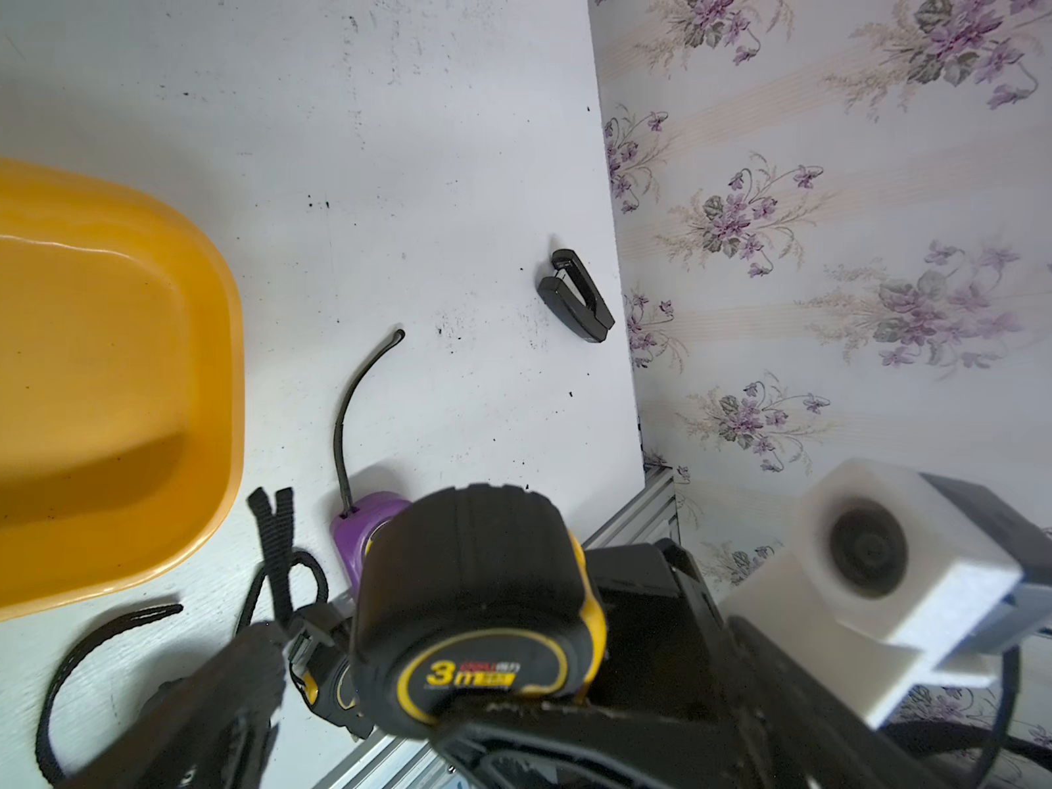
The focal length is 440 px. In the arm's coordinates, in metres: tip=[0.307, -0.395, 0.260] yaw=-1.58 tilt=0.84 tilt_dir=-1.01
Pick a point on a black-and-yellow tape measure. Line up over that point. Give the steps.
Black-and-yellow tape measure: pixel (478, 601)
Going straight down, the gripper lands at: (229, 458)
Gap right in the picture ≈ -0.004 m
Gap up in the picture ≈ 0.008 m (measured parallel to the ground, though from here the point appears below the landing spot)
Picture right, in the arm's axes = (cos(yaw), sin(yaw)) = (cos(-1.58), sin(-1.58)) = (-0.009, -1.000)
Picture up, in the arm's axes = (-sin(yaw), cos(yaw)) = (1.000, -0.009)
Move = gap right · picture right + gap up · picture up = -0.004 · (-0.009, -1.000) + 0.008 · (1.000, -0.009) = (0.008, 0.004) m
Goal = tip + move = (0.307, -0.395) + (0.008, 0.004) = (0.315, -0.391) m
Length of the move = √(0.008² + 0.004²) = 0.009 m
Already lined up (within 0.02 m)? 0.009 < 0.02, so yes
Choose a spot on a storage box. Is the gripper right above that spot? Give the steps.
Storage box: pixel (47, 356)
Going straight down, the gripper lands at: (229, 458)
Gap right in the picture ≈ -0.077 m
Gap up in the picture ≈ 0.058 m
Picture right, in the arm's axes = (cos(yaw), sin(yaw)) = (cos(-1.58), sin(-1.58)) = (-0.009, -1.000)
Picture up, in the arm's axes = (-sin(yaw), cos(yaw)) = (1.000, -0.009)
Move = gap right · picture right + gap up · picture up = -0.077 · (-0.009, -1.000) + 0.058 · (1.000, -0.009) = (0.059, 0.076) m
Goal = tip + move = (0.307, -0.395) + (0.059, 0.076) = (0.366, -0.319) m
Length of the move = √(0.059² + 0.076²) = 0.096 m
Lined up (within 0.02 m)? 0.096 ≥ 0.02, so no
